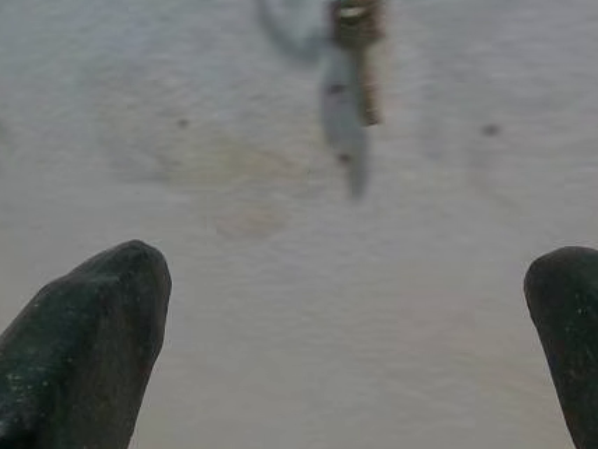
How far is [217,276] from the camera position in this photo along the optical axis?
25.6cm

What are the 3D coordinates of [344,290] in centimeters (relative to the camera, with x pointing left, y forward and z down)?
(-1.8, 23.1, 2.7)

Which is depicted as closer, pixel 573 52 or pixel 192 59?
pixel 573 52

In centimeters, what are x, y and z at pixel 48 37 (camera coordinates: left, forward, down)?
(9.7, 21.7, -7.2)

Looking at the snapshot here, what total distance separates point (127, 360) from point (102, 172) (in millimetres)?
181

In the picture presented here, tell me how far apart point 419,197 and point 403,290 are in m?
0.042

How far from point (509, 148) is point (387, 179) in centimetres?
4.1

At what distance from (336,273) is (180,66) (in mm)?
99

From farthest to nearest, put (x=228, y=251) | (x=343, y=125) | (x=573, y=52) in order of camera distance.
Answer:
(x=228, y=251)
(x=343, y=125)
(x=573, y=52)

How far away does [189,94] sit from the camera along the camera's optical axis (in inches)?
8.20

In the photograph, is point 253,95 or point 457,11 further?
point 253,95

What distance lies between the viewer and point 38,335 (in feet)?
0.218

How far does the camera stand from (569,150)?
0.548ft

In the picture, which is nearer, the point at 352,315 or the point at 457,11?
the point at 457,11

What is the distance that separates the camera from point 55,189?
265 millimetres

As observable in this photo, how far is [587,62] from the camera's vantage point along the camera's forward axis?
0.153 metres

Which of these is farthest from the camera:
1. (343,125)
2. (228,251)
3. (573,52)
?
(228,251)

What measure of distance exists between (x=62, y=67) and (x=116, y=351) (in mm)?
179

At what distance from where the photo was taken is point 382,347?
239 mm

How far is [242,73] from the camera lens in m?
0.195

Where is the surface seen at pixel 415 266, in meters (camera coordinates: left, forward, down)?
(-0.043, 0.210, 0.016)

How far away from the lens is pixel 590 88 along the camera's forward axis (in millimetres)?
156

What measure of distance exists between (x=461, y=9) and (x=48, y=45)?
0.512 feet
